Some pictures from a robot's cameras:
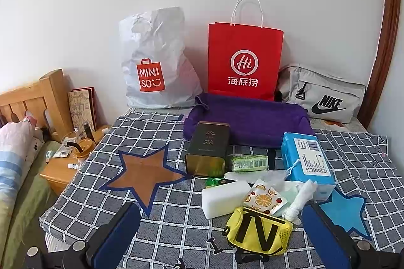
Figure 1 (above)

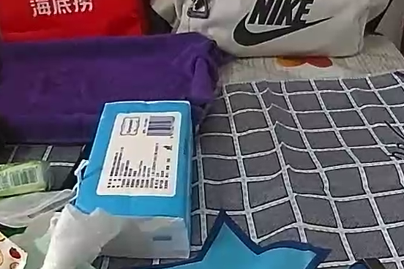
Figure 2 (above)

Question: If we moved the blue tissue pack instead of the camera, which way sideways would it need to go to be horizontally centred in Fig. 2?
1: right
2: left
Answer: 1

